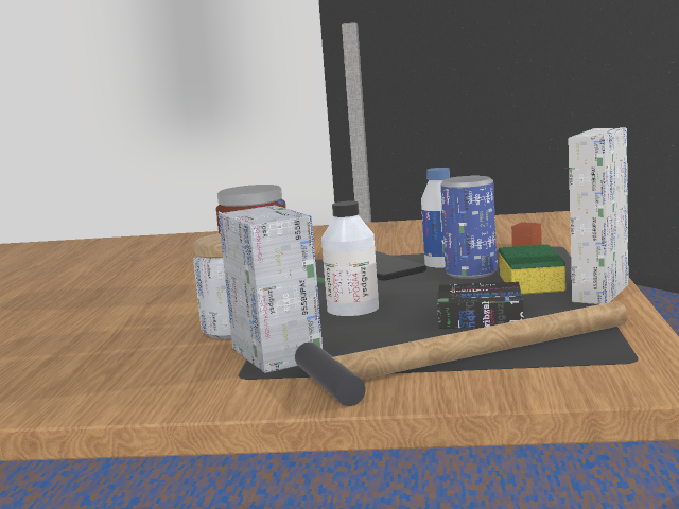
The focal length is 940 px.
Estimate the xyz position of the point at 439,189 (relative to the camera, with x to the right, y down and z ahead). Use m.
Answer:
(0.132, -0.086, 1.234)

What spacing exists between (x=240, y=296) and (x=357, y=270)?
176mm

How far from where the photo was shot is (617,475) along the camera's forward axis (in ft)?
8.209

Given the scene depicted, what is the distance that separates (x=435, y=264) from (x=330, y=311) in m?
0.232

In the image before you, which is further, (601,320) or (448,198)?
(448,198)

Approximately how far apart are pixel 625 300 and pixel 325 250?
0.337 meters

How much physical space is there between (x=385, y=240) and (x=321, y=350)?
0.608m

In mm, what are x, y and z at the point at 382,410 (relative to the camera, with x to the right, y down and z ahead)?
(36, 130, 779)

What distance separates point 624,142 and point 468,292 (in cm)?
24.7

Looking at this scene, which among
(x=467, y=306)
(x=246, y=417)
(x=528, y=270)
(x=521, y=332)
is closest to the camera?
(x=246, y=417)

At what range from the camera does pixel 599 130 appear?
1045 millimetres

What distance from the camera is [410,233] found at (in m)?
1.489

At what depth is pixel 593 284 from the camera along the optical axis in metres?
1.026

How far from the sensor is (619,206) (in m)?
1.044

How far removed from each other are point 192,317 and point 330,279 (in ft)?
0.574

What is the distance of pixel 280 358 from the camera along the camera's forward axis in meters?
0.895

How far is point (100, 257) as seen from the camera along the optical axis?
1.496 meters

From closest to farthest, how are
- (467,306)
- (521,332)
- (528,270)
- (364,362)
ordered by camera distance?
(364,362) → (521,332) → (467,306) → (528,270)

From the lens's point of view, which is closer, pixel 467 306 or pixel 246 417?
pixel 246 417

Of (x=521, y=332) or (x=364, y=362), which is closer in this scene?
(x=364, y=362)

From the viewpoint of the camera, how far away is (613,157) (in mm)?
1017

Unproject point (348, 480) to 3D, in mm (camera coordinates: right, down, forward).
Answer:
(25, 626, 2593)

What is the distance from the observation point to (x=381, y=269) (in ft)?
4.032
